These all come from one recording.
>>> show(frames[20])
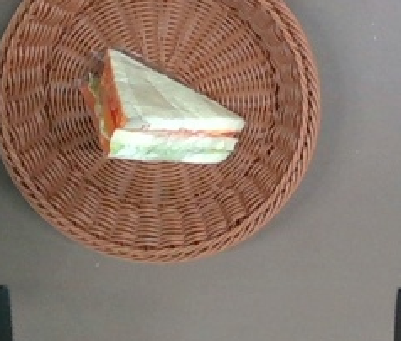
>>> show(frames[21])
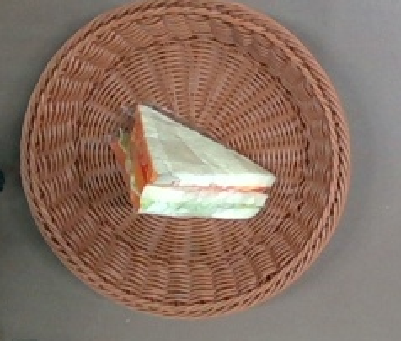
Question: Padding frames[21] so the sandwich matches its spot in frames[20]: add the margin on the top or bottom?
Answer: Bottom

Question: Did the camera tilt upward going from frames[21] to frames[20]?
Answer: No

